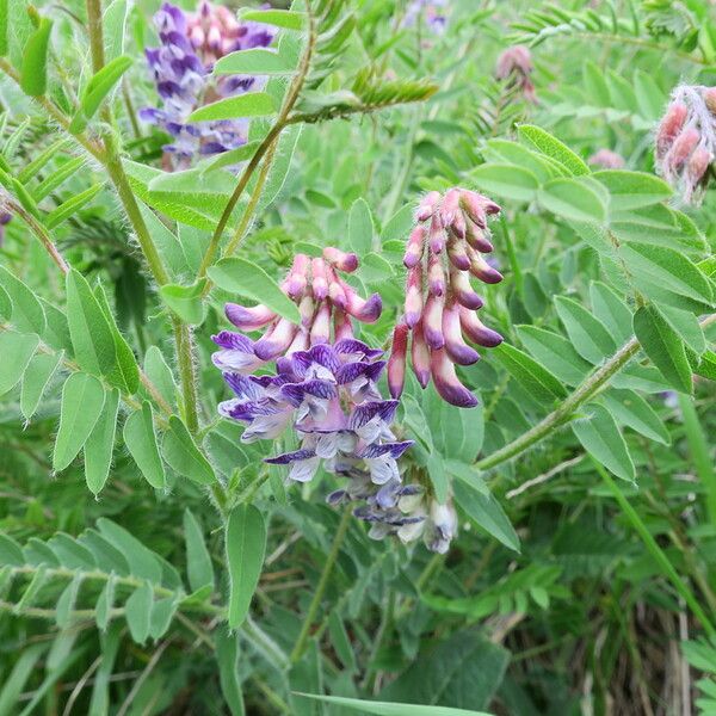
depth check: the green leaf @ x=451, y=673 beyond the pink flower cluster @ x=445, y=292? yes
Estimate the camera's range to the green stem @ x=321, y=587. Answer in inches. roughly 12.6 in
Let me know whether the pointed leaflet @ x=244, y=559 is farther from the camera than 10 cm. yes
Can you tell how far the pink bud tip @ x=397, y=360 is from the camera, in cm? roughly 24.4 cm
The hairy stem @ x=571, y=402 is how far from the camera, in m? roughly 0.268 m
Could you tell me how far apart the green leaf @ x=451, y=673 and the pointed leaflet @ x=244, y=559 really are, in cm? roughly 10.7 cm
